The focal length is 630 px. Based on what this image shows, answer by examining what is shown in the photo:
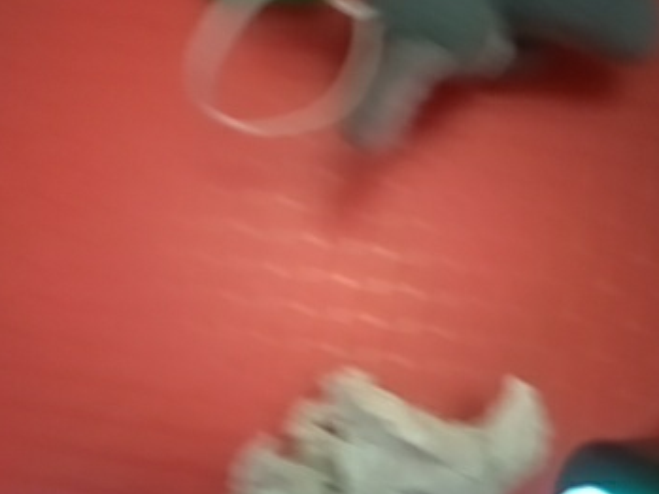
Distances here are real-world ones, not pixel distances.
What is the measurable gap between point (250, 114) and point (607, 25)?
0.099m

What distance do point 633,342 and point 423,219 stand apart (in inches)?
2.68

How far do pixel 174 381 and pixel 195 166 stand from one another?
0.200 ft

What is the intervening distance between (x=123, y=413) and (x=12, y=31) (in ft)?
0.386

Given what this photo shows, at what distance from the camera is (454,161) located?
18.2cm

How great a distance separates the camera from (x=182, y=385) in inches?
6.48

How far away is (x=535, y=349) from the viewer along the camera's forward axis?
0.170 metres

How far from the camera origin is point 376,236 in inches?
6.94

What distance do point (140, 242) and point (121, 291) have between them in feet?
0.048

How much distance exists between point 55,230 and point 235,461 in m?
0.081

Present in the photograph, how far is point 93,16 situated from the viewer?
18.7 centimetres

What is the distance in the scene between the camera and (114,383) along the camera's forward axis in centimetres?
16.4

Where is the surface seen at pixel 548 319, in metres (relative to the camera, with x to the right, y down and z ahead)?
(0.061, 0.020, 0.172)

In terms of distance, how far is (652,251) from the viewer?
17.8 centimetres

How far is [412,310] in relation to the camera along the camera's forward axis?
0.562 ft

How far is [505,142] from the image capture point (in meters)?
0.183

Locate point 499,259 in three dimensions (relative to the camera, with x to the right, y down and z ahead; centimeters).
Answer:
(4.7, 0.3, 17.6)

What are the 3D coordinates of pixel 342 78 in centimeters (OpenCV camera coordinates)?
(0.4, -4.9, 18.7)
